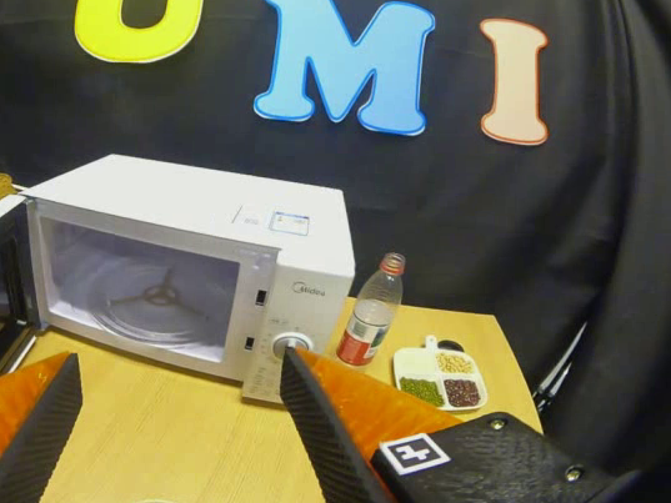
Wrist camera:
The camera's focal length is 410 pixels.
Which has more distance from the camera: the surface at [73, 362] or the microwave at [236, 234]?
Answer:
the microwave at [236, 234]
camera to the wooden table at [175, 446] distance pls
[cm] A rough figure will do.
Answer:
around 39 centimeters
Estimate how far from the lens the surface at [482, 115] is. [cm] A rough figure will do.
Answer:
around 74 centimeters
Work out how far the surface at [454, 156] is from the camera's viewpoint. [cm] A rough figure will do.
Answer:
around 76 centimeters
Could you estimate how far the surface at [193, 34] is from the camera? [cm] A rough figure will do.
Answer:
around 62 centimeters
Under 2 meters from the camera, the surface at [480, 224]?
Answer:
yes
